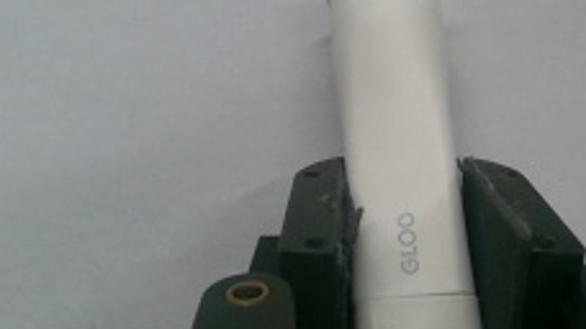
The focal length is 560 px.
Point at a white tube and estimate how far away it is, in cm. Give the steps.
Location: (399, 163)
Opposite edges: (345, 163), (453, 154)
Size in the image = √((453 − 345)² + (163 − 154)²) = 108 px
True size ≈ 1.8 cm
Distance from the camera = focal length × true size ÷ size in the image = 560 × 1.8 ÷ 108 = 9.3 cm
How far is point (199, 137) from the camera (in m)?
0.12
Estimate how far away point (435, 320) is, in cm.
8.2
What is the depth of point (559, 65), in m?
0.13
